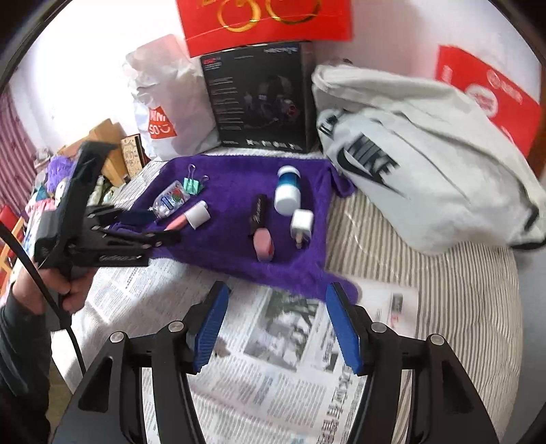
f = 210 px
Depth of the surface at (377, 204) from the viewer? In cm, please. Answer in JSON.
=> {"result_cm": 28.1}
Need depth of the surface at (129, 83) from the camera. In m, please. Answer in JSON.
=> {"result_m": 0.257}
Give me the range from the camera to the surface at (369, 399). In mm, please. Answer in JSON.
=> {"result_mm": 42}
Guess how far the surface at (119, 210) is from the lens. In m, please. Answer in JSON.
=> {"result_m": 0.213}
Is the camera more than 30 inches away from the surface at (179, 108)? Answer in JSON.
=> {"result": false}
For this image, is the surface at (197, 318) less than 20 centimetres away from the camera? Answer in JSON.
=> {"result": true}
